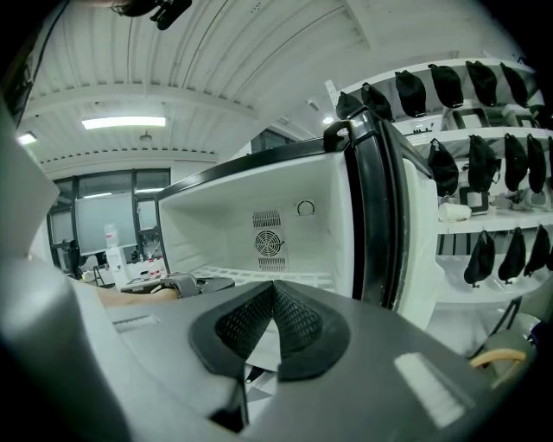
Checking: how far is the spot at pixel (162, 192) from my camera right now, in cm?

25.4

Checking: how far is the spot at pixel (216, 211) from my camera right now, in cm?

44.0

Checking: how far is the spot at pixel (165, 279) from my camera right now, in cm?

13.4

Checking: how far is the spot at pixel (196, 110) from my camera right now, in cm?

165.4

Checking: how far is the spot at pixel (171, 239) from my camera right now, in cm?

28.5

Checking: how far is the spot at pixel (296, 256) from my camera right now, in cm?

38.7

